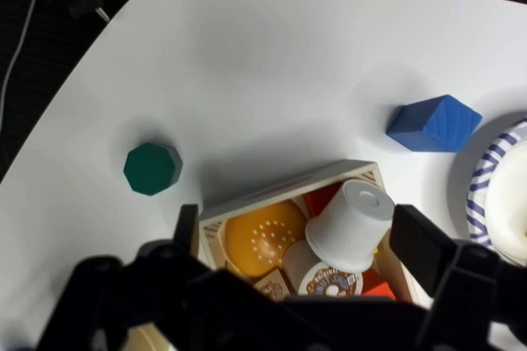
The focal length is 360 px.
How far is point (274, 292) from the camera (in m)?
0.27
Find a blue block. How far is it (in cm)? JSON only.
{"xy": [435, 123], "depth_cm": 24.2}
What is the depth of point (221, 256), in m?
0.28
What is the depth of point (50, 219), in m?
0.31
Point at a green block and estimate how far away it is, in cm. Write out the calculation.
Pixel: (152, 167)
Edge pixels: (141, 144), (164, 189)
Size in the image = √((164 − 141)² + (189 − 144)²) = 51 px
Real size ≈ 3.7 cm
Distance from the camera = focal length × real size ÷ size in the image = 360 × 3.7 ÷ 51 = 26.1 cm
